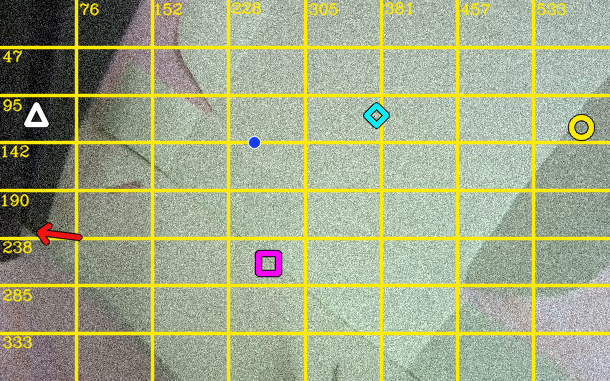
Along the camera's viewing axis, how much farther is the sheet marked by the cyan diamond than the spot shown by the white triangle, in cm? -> 11.8
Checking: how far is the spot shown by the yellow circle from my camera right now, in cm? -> 18.0
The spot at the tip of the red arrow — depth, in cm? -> 10.3
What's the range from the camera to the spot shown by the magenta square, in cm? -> 20.3
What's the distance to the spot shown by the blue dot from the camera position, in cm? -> 21.4
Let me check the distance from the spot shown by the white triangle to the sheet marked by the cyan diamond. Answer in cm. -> 14.6
